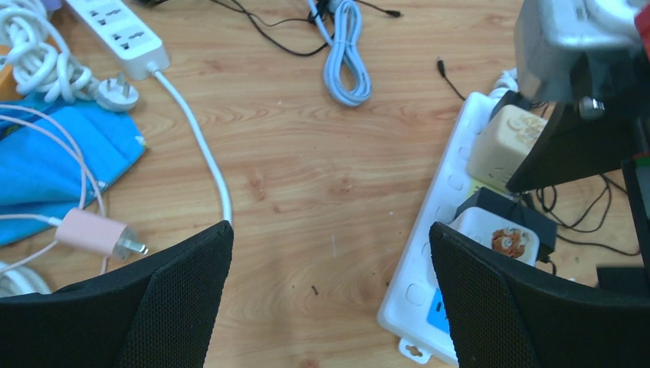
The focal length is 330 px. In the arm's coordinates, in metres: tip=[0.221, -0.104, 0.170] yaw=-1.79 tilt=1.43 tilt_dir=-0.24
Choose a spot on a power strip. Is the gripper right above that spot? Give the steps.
Power strip: at (118, 27)
Spot straight below the gripper: (305, 307)
Error right in the image ≈ -0.236 m
Error up in the image ≈ 0.288 m
Image right, in the arm's axes = (cos(yaw), sin(yaw)) = (cos(-1.79), sin(-1.79)) = (-0.217, -0.976)
Image up, in the arm's axes = (-sin(yaw), cos(yaw)) = (0.976, -0.217)
Move = error right × image right + error up × image up = -0.236 × (-0.217, -0.976) + 0.288 × (0.976, -0.217) = (0.332, 0.168) m
New position = tip + move = (0.221, -0.104) + (0.332, 0.168) = (0.553, 0.064) m
Length of the move = √(0.332² + 0.168²) = 0.372 m
Lined up (within 0.02 m)? 0.372 ≥ 0.02, so no
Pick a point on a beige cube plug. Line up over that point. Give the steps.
Beige cube plug: at (507, 139)
Spot straight below the gripper: (305, 307)
Error right in the image ≈ 0.164 m
Error up in the image ≈ 0.131 m
Image right, in the arm's axes = (cos(yaw), sin(yaw)) = (cos(-1.79), sin(-1.79)) = (-0.217, -0.976)
Image up, in the arm's axes = (-sin(yaw), cos(yaw)) = (0.976, -0.217)
Move = error right × image right + error up × image up = 0.164 × (-0.217, -0.976) + 0.131 × (0.976, -0.217) = (0.092, -0.188) m
New position = tip + move = (0.221, -0.104) + (0.092, -0.188) = (0.313, -0.292) m
Length of the move = √(0.092² + (-0.188)²) = 0.209 m
Lined up before moving (within 0.02 m)? 0.209 ≥ 0.02, so no
